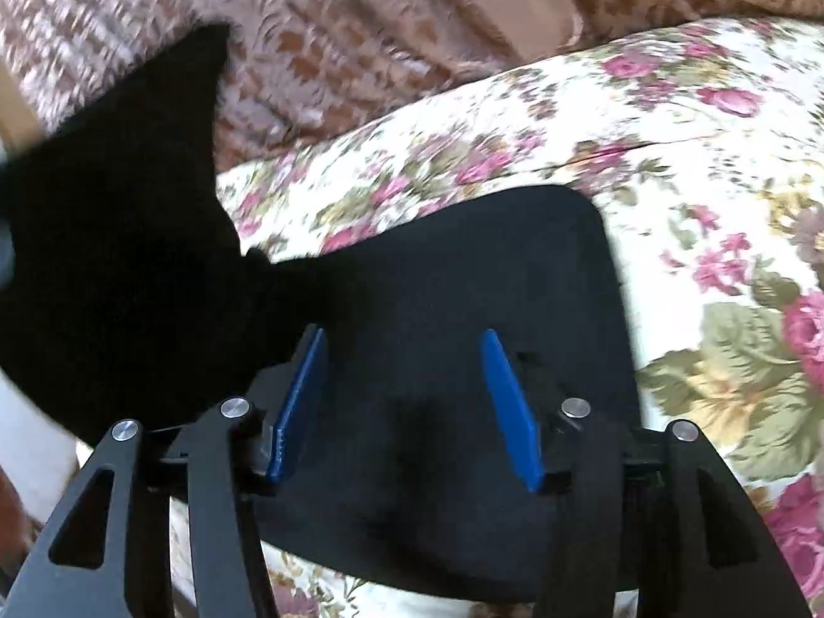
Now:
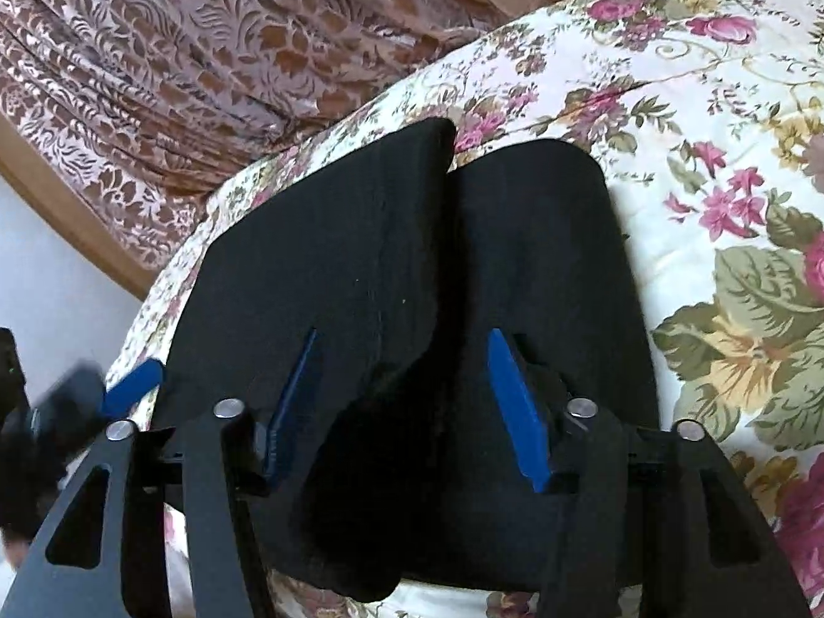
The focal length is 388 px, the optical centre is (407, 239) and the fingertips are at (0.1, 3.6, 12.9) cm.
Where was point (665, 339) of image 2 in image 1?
[652, 378]
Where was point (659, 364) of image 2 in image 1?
[645, 399]
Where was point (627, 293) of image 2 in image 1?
[618, 334]
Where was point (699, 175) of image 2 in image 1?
[693, 235]
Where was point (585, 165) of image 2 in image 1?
[588, 213]
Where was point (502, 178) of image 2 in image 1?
[507, 215]
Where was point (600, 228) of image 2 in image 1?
[597, 274]
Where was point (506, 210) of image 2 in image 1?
[509, 246]
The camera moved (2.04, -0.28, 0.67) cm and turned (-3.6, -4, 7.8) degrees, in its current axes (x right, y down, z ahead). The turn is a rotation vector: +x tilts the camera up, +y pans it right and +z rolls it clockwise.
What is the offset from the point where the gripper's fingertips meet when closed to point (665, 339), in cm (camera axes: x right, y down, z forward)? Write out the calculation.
Same point in image 1: (652, 378)
Lens distortion: too large to triangulate
Depth ~ 12.1 cm
Right of the camera ~ 9.9 cm
Down from the camera ~ 3.9 cm
From the fingertips = (right, down, depth) - fingertips = (9.9, 3.9, 12.1) - (0.1, 3.6, 12.9) = (9.8, 0.3, -0.8) cm
Between the fingers? no
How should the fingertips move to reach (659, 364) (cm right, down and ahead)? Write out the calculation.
Same point in image 1: (645, 399)
Lens distortion: too large to triangulate
Depth ~ 11.8 cm
Right of the camera ~ 9.5 cm
Down from the camera ~ 4.7 cm
From the fingertips = (right, down, depth) - fingertips = (9.5, 4.7, 11.8) - (0.1, 3.6, 12.9) = (9.4, 1.1, -1.1) cm
Between the fingers? no
